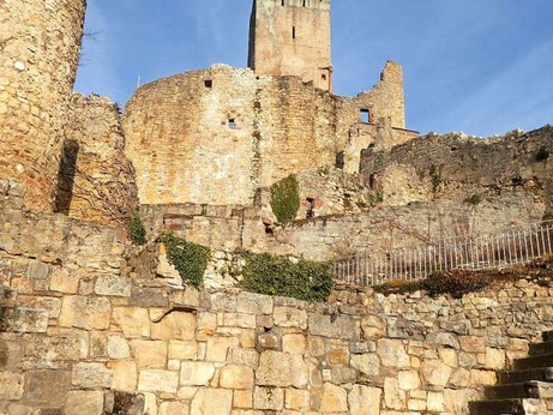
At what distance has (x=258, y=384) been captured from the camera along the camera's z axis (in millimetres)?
6871

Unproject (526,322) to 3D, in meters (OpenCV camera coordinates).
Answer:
(4.02, 1.84, 10.40)

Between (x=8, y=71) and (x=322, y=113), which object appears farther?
(x=322, y=113)

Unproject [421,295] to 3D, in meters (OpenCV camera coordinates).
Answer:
(3.48, 2.11, 15.48)

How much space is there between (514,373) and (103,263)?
6657 mm

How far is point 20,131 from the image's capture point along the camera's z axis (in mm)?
10982

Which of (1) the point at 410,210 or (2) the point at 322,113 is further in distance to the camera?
(2) the point at 322,113

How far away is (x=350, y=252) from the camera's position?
63.5 ft

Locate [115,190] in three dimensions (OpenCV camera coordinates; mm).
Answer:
(-3895, -427, 15655)

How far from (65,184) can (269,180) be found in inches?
662

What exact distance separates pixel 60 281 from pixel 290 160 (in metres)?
25.6

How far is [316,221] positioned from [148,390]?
544 inches

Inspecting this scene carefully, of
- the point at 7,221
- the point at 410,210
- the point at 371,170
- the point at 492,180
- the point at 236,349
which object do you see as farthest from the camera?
the point at 371,170

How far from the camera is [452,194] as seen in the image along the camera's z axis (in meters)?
25.4

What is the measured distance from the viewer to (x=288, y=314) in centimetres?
727

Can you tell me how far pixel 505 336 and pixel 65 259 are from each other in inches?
265

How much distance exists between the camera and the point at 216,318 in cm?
684

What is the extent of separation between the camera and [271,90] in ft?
107

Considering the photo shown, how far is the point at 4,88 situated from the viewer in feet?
35.9

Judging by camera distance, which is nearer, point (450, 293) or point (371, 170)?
point (450, 293)

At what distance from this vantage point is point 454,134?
26676mm

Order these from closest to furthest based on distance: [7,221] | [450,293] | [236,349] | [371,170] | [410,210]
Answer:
[236,349]
[7,221]
[450,293]
[410,210]
[371,170]

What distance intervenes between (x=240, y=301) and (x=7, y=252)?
427 centimetres
